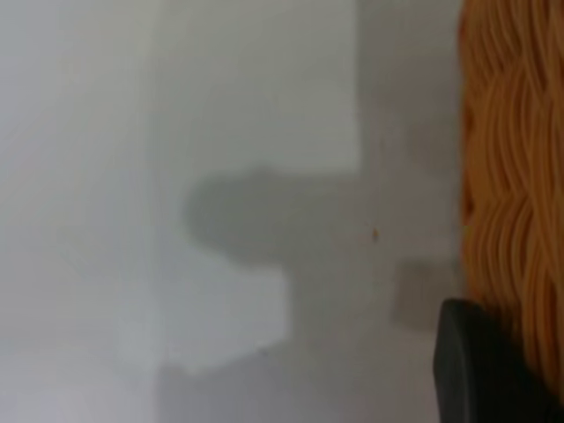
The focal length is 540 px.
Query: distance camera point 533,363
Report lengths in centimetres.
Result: 10.1
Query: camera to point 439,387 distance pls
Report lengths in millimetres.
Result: 125
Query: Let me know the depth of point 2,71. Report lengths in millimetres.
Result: 206
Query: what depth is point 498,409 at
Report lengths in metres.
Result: 0.085
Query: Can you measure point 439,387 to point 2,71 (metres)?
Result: 0.190
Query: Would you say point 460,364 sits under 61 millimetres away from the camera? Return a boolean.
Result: False
